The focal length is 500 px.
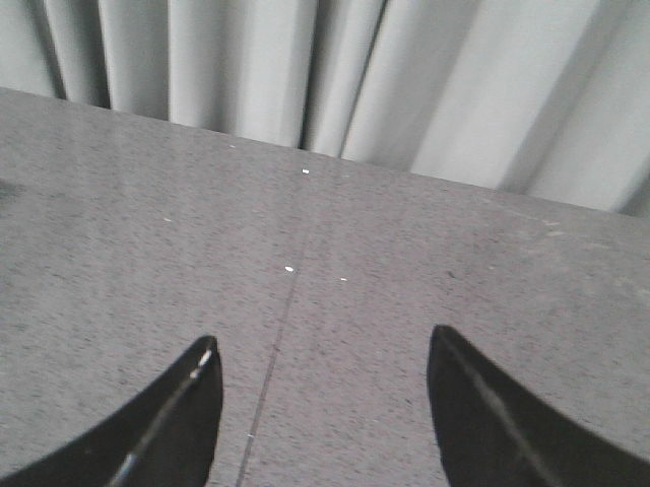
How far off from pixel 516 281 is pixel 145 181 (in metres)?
0.45

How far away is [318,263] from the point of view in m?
0.54

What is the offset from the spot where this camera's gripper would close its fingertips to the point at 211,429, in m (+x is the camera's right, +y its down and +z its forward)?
(-0.025, 0.007, -0.018)

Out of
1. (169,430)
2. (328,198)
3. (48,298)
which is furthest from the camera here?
(328,198)

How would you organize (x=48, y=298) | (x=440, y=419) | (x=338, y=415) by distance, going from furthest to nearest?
1. (x=48, y=298)
2. (x=338, y=415)
3. (x=440, y=419)

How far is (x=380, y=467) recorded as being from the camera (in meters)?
0.39

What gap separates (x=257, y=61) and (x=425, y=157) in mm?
276

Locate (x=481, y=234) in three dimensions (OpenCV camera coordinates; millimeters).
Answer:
(199, 4, 623)

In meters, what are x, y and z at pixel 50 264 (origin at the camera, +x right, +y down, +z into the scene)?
(-0.260, 0.031, 0.483)

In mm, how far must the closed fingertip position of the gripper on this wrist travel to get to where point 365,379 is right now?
342

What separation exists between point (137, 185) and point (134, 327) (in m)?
0.21

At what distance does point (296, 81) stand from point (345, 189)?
0.15 m

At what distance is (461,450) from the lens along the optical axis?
3.63 inches

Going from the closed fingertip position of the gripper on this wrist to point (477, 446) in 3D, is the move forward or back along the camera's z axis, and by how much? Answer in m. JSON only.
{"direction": "back", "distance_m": 0.033}

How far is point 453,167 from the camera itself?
2.389 feet

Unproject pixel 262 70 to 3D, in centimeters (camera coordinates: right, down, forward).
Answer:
(-7.7, -21.0, 65.3)

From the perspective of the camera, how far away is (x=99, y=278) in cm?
47.9

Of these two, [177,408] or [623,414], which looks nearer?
[177,408]

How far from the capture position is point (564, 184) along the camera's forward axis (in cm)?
72.8

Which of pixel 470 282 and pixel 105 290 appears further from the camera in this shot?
pixel 470 282

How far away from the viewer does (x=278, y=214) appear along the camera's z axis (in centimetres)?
59.0

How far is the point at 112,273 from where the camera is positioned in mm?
486

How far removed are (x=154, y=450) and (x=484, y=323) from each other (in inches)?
19.17

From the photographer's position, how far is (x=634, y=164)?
663 mm

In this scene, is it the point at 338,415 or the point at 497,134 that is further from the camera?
the point at 497,134

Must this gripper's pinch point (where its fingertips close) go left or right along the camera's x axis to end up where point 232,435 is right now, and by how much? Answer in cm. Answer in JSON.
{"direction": "left", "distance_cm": 7.2}

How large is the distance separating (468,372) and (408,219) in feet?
1.77
